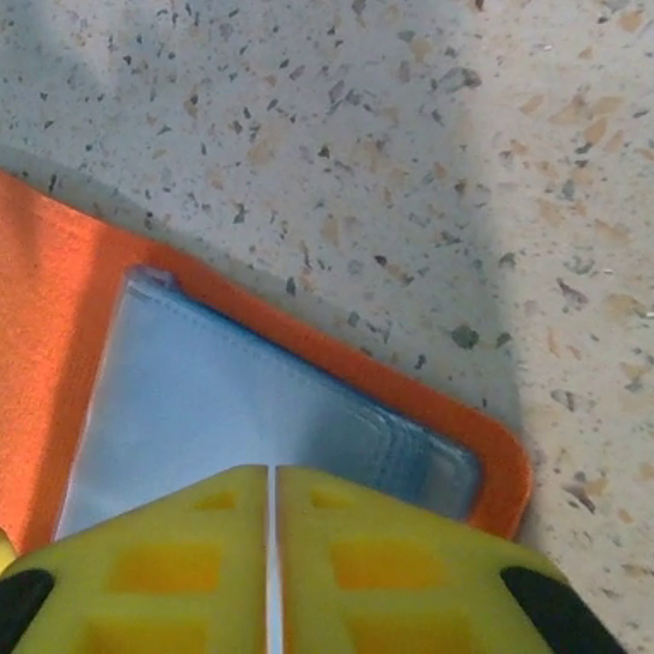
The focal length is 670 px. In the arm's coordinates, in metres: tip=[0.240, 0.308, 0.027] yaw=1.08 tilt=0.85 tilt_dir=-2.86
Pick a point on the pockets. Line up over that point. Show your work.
Pockets: pixel (227, 417)
Spot straight below the gripper: (337, 477)
Gap right in the image ~ -0.019 m
Gap up in the image ~ 0.009 m
Image right, in the arm's axes = (cos(yaw), sin(yaw)) = (cos(1.08), sin(1.08)) = (0.471, 0.882)
Image up, in the arm's axes = (-sin(yaw), cos(yaw)) = (-0.882, 0.471)
Move = gap right * image right + gap up * image up = -0.019 * (0.471, 0.882) + 0.009 * (-0.882, 0.471) = (-0.017, -0.013) m
Target = tip + move = (0.240, 0.308) + (-0.017, -0.013) = (0.223, 0.295) m
Distance to move = sqrt((-0.017)**2 + (-0.013)**2) = 0.021 m
Already lined up (within 0.02 m)? 0.021 >= 0.02, so no
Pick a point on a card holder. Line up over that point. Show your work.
Card holder: pixel (23, 349)
Spot straight below the gripper: (337, 477)
Gap right in the image ~ -0.081 m
Gap up in the image ~ 0.019 m
Image right, in the arm's axes = (cos(yaw), sin(yaw)) = (cos(1.08), sin(1.08)) = (0.471, 0.882)
Image up, in the arm's axes = (-sin(yaw), cos(yaw)) = (-0.882, 0.471)
Move = gap right * image right + gap up * image up = -0.081 * (0.471, 0.882) + 0.019 * (-0.882, 0.471) = (-0.055, -0.062) m
Target = tip + move = (0.240, 0.308) + (-0.055, -0.062) = (0.185, 0.246) m
Distance to move = sqrt((-0.055)**2 + (-0.062)**2) = 0.083 m
Already lined up (within 0.02 m)? 0.083 >= 0.02, so no
